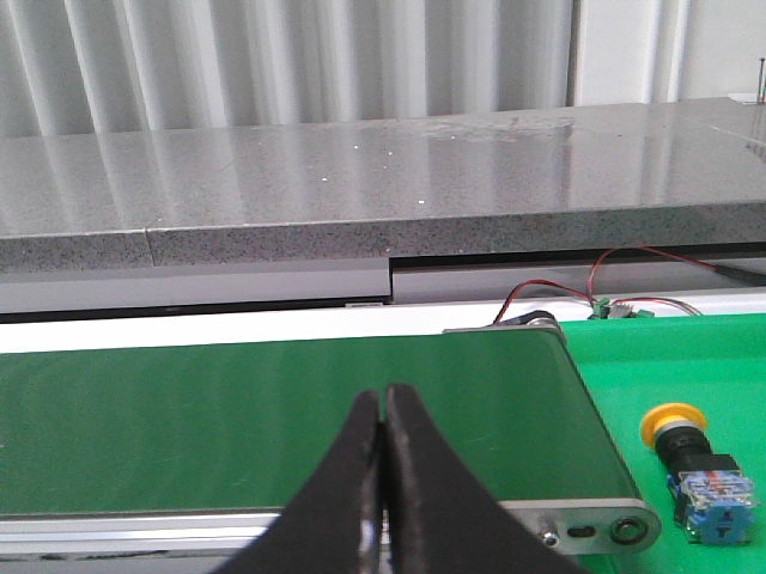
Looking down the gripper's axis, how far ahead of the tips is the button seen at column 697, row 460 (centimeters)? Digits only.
17.2

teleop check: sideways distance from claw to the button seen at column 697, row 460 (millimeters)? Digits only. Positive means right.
+170

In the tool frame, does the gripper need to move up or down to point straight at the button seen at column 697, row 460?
down

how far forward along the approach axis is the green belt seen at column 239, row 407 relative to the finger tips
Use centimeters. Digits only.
18.7

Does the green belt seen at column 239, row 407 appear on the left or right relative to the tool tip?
left

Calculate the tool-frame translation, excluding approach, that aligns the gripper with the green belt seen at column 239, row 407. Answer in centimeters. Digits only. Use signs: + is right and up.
(-8.3, -11.7)

